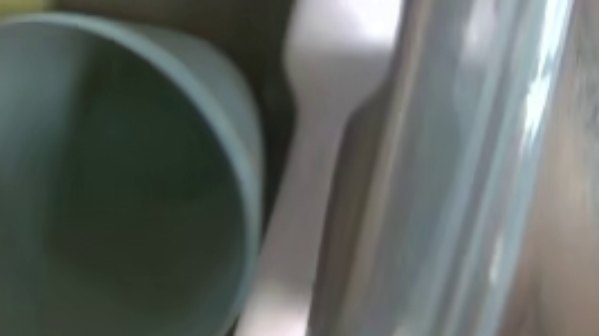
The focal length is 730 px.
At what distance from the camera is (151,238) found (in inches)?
8.41

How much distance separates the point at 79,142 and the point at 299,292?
78 millimetres

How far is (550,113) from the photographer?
0.684 feet

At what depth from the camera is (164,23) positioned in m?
0.21

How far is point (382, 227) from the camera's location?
0.22 metres

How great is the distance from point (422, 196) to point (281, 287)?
0.05 meters

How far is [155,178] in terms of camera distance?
21.1cm

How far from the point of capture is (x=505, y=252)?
0.22m

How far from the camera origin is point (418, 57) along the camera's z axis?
20.7cm

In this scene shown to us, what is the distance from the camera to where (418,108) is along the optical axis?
0.690 feet

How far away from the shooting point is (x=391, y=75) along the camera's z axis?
20.8 centimetres

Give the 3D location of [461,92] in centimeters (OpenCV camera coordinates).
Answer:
(4.3, -2.1, 20.8)

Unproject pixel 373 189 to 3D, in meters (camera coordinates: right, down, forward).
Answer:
(0.021, 0.006, 0.217)

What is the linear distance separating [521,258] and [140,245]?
0.11 m

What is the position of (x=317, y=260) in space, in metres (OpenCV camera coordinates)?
(0.004, 0.027, 0.212)

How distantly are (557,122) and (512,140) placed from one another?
12mm
